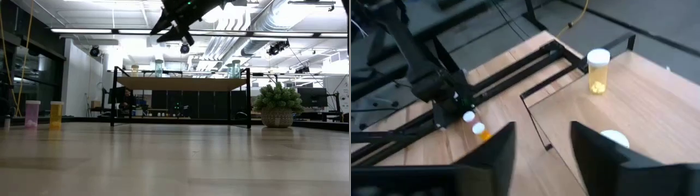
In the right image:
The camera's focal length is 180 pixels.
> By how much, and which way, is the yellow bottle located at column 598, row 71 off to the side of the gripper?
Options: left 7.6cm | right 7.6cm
right 7.6cm
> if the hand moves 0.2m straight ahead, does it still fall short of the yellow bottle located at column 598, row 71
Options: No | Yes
No
